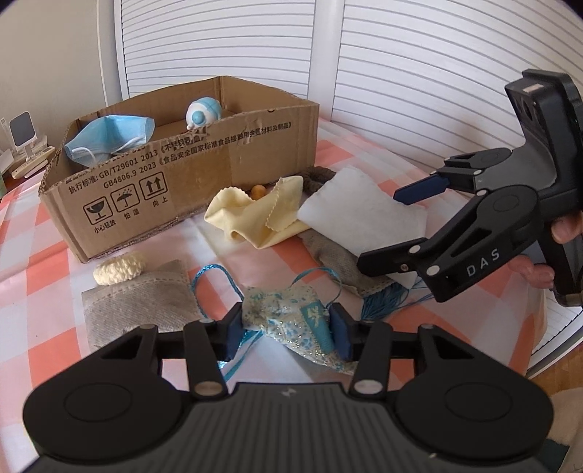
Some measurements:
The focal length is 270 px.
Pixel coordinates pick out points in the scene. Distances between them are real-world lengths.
1. Straight-line distance, the spot at (267,143) to the spot at (62,250)? Answer in a sentence.
The spot at (267,143) and the spot at (62,250) are 223 mm apart.
2. Straight-line distance, the spot at (228,239) to the spot at (141,342)? Answer in a sentence.
The spot at (228,239) and the spot at (141,342) are 141 mm apart.
3. Straight-line distance, the spot at (57,250) to the spot at (126,96)? Answer in a sentence.
The spot at (57,250) and the spot at (126,96) are 851 mm apart.
